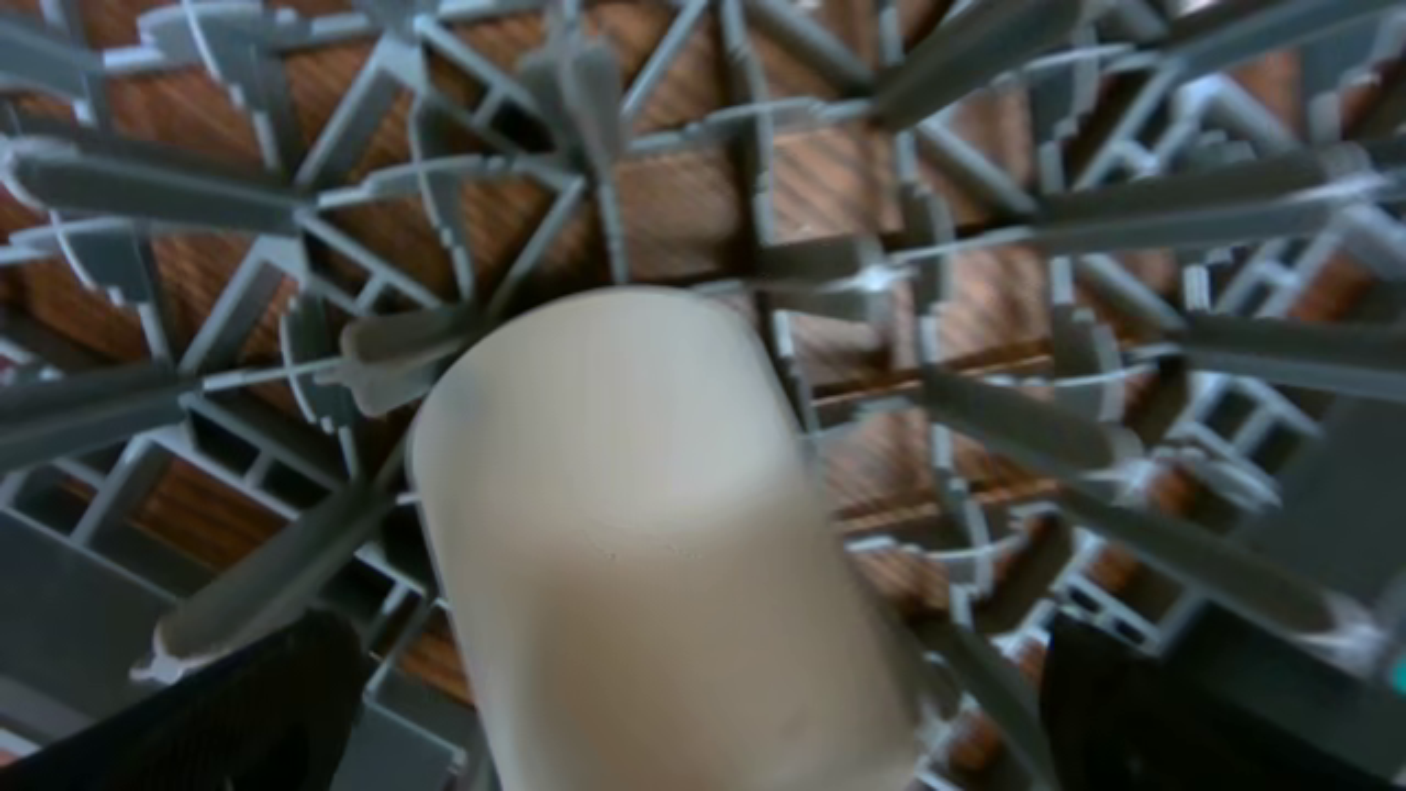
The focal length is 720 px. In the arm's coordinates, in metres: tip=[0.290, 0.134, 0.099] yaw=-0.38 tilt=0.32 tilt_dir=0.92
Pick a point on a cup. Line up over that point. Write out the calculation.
Cup: pixel (640, 548)
Spot straight below the gripper: (698, 650)
Error right in the picture: about -0.008 m
Error up in the picture: about 0.011 m
Picture right, in the arm's axes = (cos(yaw), sin(yaw)) = (cos(-0.38), sin(-0.38)) = (0.929, -0.371)
Picture up, in the arm's axes = (-sin(yaw), cos(yaw)) = (0.371, 0.929)
Move = error right * picture right + error up * picture up = -0.008 * (0.929, -0.371) + 0.011 * (0.371, 0.929) = (-0.003, 0.013) m
Goal = tip + move = (0.290, 0.134) + (-0.003, 0.013) = (0.287, 0.147) m
Length of the move = sqrt((-0.003)^2 + 0.013^2) = 0.013 m
Lined up to begin with (within 0.02 m)? 0.013 < 0.02, so yes
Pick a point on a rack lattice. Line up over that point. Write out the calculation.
Rack lattice: pixel (1055, 220)
Spot straight below the gripper: (698, 650)
Error right in the picture: about 0.092 m
Error up in the picture: about 0.065 m
Picture right, in the arm's axes = (cos(yaw), sin(yaw)) = (cos(-0.38), sin(-0.38)) = (0.929, -0.371)
Picture up, in the arm's axes = (-sin(yaw), cos(yaw)) = (0.371, 0.929)
Move = error right * picture right + error up * picture up = 0.092 * (0.929, -0.371) + 0.065 * (0.371, 0.929) = (0.110, 0.026) m
Goal = tip + move = (0.290, 0.134) + (0.110, 0.026) = (0.400, 0.160) m
Length of the move = sqrt(0.110^2 + 0.026^2) = 0.113 m
Lined up to begin with (within 0.02 m)? 0.113 >= 0.02, so no
